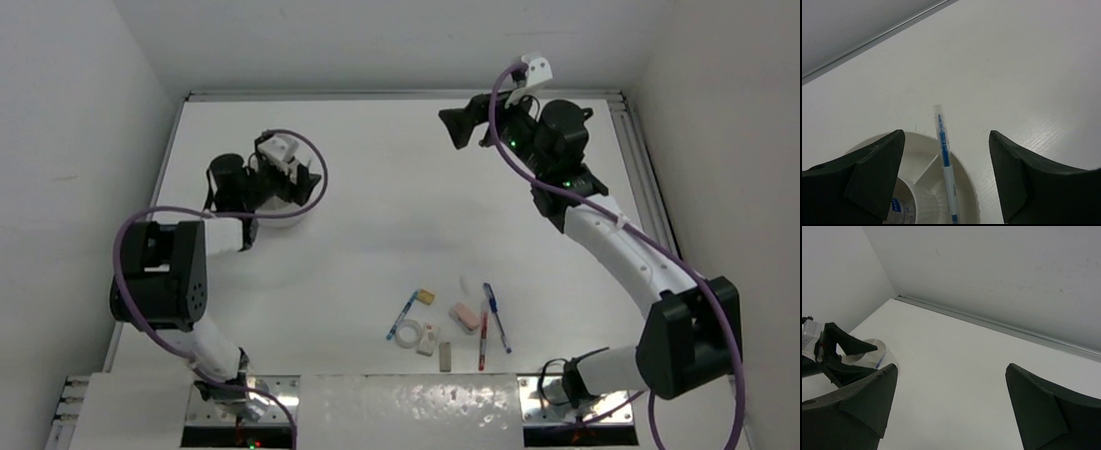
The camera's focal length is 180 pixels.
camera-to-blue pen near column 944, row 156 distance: 6.1 inches
